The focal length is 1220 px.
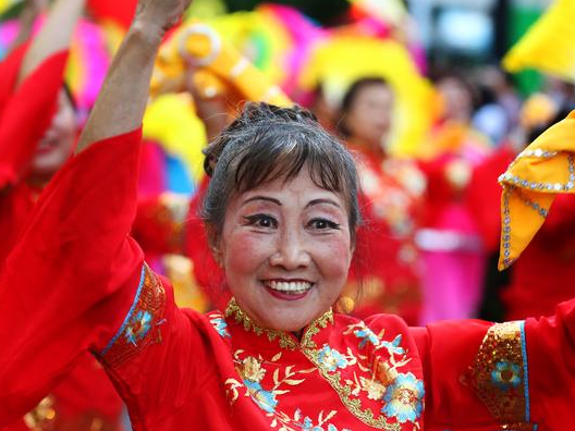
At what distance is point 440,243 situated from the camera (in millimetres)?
8659

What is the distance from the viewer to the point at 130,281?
83.3 inches

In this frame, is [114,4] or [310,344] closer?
[310,344]

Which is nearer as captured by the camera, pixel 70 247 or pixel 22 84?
pixel 70 247

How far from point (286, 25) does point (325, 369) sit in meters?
8.67

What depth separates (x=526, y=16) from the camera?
1196 centimetres

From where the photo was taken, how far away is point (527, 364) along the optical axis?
2.38 metres

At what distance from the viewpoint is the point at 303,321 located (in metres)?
2.27

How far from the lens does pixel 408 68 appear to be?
8.09 metres

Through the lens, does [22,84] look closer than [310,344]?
No

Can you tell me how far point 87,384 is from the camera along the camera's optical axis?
142 inches

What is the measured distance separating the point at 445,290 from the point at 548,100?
178 cm

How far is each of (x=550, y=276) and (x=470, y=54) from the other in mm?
13515

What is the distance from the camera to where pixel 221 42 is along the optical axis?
12.3 feet

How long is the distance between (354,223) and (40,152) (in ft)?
5.04

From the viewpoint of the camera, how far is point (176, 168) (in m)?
7.26

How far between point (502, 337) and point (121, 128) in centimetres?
88

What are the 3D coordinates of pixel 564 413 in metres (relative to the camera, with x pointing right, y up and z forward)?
(0.54, -0.38, 2.37)

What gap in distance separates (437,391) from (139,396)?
611mm

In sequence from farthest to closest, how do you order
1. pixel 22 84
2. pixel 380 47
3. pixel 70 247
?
1. pixel 380 47
2. pixel 22 84
3. pixel 70 247

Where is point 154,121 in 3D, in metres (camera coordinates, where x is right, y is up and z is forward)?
(-0.77, 0.55, 7.09)

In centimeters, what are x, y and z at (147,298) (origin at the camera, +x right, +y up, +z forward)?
(-25, -15, 216)

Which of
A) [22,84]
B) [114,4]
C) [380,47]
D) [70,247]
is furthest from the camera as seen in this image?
[380,47]
